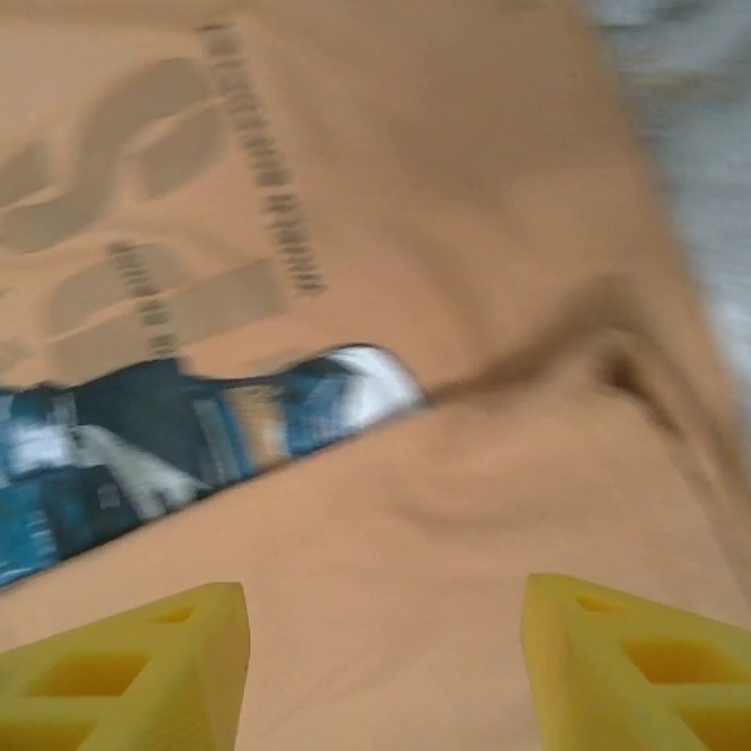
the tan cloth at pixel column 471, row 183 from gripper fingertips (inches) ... 4.6
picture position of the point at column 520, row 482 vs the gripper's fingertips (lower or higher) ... higher
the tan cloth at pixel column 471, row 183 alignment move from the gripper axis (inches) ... 1.0 to the right / 1.9 up
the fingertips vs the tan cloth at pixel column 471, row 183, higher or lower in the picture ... lower
